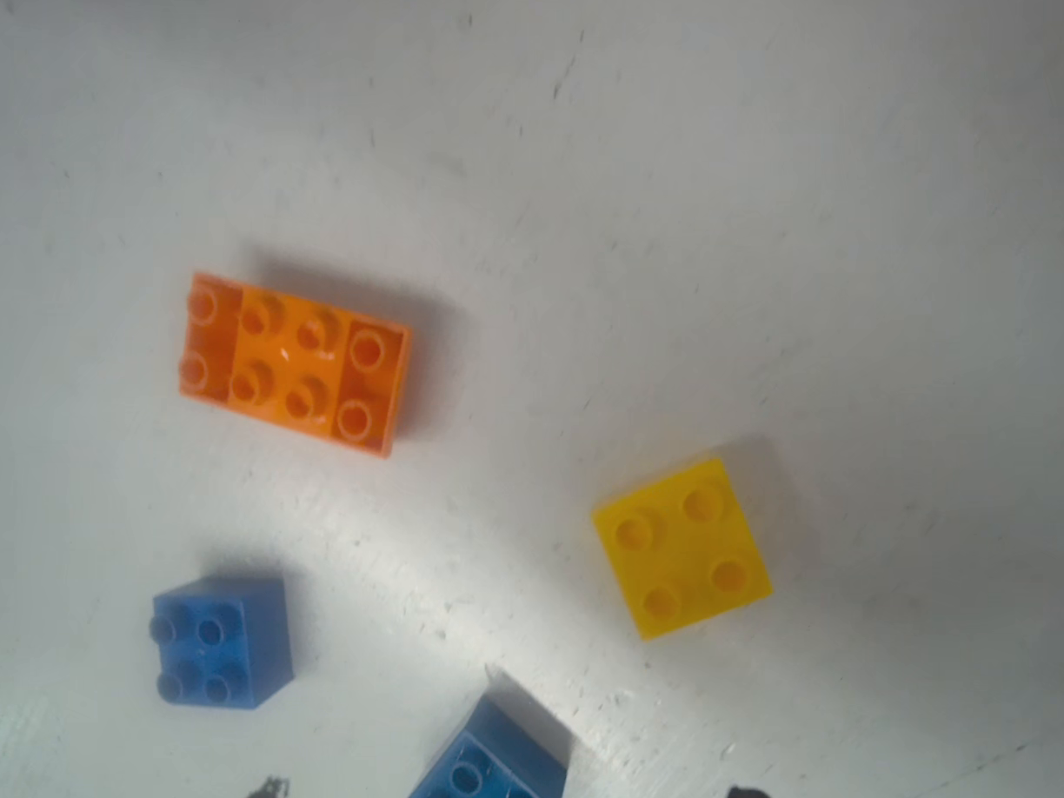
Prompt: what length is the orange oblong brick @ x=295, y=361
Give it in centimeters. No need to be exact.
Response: 6cm

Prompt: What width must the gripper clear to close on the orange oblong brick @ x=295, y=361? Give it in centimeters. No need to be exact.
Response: 3cm

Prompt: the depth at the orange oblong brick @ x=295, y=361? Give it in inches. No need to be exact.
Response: 6in

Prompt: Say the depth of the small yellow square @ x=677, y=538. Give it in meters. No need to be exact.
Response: 0.13m

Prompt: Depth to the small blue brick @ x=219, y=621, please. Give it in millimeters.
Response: 159mm

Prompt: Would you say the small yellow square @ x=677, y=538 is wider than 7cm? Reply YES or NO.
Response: NO

